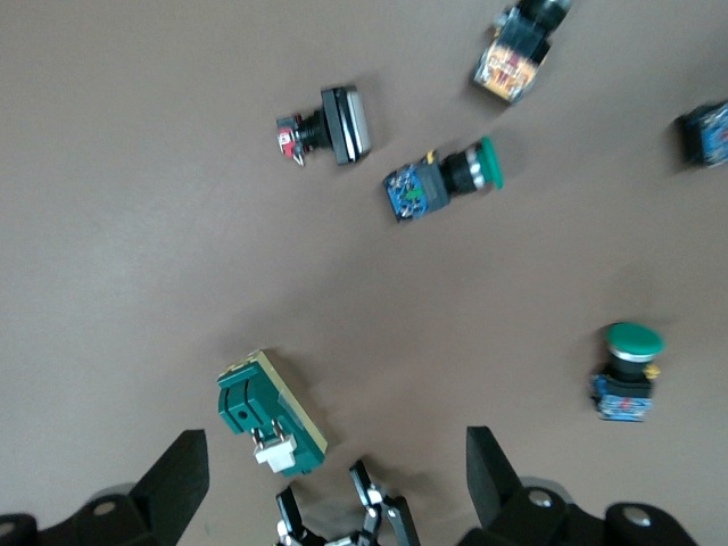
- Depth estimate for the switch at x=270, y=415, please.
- 37.8 centimeters
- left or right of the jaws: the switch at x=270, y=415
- left
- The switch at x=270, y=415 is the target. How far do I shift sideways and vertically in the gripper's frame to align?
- left 7.0 centimeters, down 8.6 centimeters
